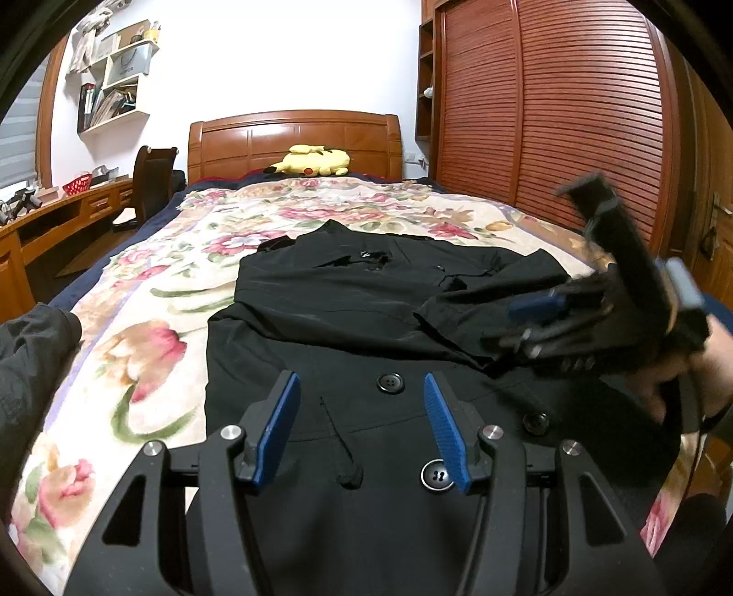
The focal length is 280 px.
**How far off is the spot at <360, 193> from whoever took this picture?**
133.7 centimetres.

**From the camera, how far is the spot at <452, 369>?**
25.0 centimetres.

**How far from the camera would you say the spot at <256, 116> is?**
145.6 centimetres.

